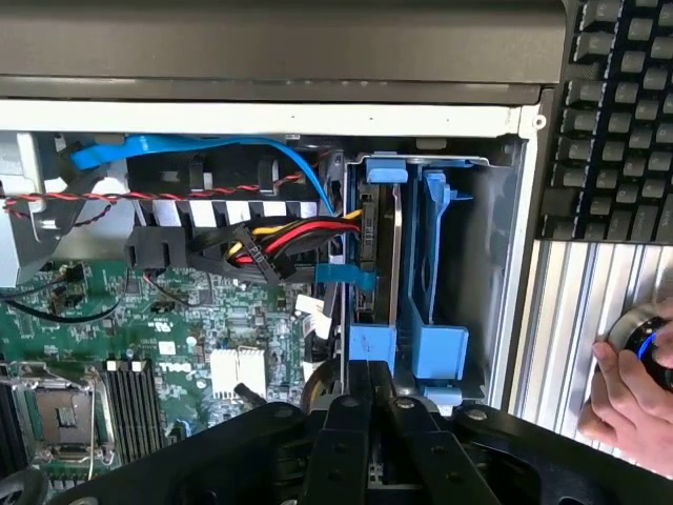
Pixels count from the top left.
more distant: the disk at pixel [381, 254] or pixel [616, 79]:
Pixel [616, 79].
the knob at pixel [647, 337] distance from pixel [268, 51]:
15 inches.
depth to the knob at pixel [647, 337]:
14 inches.
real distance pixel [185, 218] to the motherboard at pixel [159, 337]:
6 inches.
